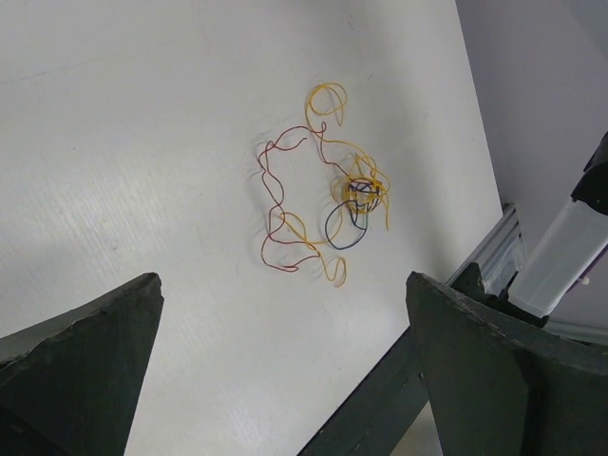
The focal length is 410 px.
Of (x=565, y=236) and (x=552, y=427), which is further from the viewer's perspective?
(x=565, y=236)

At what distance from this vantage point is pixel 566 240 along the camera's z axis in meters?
0.458

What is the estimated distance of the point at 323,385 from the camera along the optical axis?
49.4 centimetres

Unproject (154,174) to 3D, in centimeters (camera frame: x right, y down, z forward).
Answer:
(-13.3, -4.8, 35.6)

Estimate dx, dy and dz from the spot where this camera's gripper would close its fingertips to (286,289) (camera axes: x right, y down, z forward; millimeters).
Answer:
(-14, 49, 307)

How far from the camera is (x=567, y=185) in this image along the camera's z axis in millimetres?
789

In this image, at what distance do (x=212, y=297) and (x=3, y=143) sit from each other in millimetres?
212

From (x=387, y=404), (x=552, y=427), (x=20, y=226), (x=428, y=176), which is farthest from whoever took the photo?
(x=428, y=176)

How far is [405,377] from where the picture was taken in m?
0.607

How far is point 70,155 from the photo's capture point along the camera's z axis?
311 millimetres

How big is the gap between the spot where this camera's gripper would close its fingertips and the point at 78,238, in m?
0.239

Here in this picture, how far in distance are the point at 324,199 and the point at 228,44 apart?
202mm

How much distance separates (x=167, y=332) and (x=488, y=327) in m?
0.325

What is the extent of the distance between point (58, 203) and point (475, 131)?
0.701 m

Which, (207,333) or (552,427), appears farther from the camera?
(207,333)

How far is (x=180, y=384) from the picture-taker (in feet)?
1.218

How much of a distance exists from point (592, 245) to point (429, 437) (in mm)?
400

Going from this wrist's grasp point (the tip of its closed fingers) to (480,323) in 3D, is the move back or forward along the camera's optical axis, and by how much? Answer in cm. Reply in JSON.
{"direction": "back", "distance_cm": 5.5}

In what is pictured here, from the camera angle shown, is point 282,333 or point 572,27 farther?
point 572,27

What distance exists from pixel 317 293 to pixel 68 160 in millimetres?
298

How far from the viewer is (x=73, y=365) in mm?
85

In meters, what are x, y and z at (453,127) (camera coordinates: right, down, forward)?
(0.256, -0.172, 0.704)

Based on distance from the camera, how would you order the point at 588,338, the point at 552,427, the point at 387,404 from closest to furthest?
the point at 552,427
the point at 387,404
the point at 588,338

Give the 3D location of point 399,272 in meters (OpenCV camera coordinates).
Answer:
(0.139, 0.064, 0.598)

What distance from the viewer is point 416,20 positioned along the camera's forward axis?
0.630 metres

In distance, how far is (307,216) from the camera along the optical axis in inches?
18.83

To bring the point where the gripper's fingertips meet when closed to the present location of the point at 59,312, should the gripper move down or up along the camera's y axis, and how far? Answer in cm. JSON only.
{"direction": "down", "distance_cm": 4.6}
